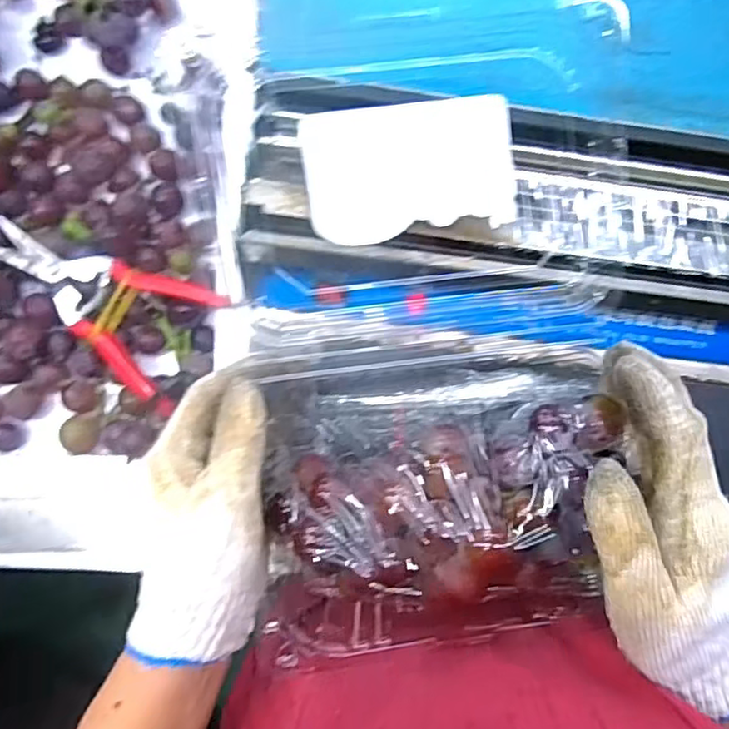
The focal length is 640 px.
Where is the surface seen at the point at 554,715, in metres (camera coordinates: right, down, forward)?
(0.080, 0.143, 0.260)

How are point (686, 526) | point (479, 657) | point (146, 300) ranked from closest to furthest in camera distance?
1. point (686, 526)
2. point (479, 657)
3. point (146, 300)

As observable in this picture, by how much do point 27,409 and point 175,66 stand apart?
28.3 cm

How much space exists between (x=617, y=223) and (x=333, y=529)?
229 mm

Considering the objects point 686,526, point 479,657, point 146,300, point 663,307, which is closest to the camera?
point 686,526

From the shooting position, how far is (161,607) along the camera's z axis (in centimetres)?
30.7

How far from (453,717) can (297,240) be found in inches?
9.20

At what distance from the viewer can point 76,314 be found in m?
0.476

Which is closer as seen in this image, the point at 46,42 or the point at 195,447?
the point at 195,447

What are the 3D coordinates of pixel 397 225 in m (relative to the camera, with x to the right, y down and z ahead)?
(0.020, -0.074, 0.338)

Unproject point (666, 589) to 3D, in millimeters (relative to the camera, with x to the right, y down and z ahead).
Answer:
(126, 92, 254)

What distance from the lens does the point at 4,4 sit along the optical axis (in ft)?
1.755

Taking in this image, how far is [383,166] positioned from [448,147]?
0.116 ft

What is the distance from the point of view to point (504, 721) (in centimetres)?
25.6

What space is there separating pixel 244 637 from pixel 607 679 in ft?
0.566

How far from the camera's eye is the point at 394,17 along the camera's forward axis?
359 mm

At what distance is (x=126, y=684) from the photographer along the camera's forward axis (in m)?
0.306

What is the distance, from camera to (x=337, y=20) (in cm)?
35.6

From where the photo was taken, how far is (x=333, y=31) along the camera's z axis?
1.163 feet

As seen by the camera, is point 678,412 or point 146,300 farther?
point 146,300

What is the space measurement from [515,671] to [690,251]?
244mm

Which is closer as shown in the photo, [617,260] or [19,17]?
[617,260]

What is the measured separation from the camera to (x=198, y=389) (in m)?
0.330
